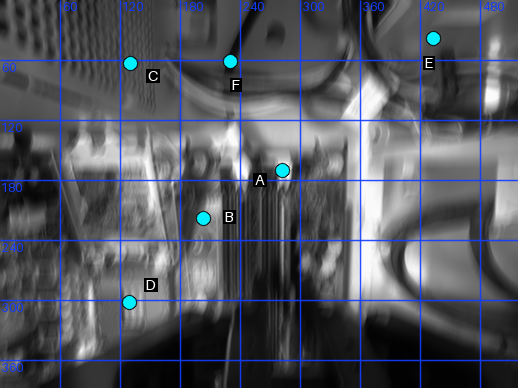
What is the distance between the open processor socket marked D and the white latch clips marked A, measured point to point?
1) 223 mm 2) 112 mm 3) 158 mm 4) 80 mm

2

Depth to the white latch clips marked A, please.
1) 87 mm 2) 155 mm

2

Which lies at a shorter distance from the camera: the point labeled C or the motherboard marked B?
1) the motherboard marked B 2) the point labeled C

2

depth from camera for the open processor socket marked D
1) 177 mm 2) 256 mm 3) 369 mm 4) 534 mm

1

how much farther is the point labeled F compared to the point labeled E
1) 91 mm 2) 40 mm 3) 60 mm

2

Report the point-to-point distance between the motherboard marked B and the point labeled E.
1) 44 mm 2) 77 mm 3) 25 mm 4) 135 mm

4

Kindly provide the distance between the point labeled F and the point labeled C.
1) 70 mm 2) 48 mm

1

